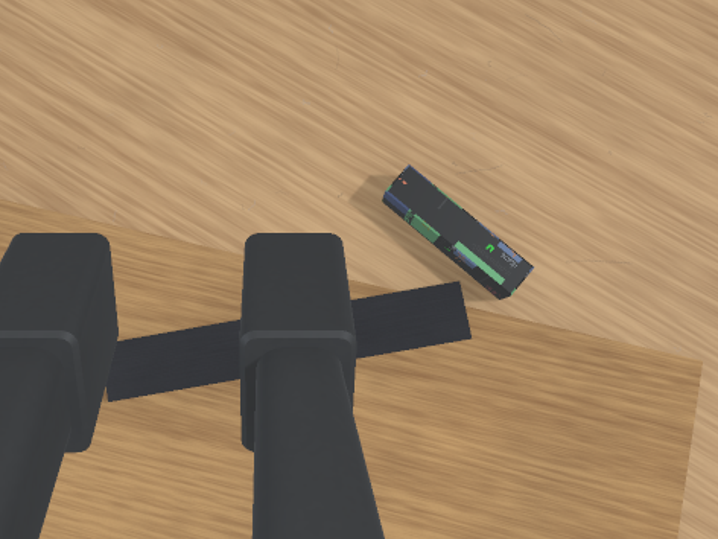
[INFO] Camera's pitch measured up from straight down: 6 deg
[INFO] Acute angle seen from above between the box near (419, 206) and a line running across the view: 41 deg
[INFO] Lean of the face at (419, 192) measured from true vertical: 90 deg
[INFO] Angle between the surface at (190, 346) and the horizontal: 0 deg
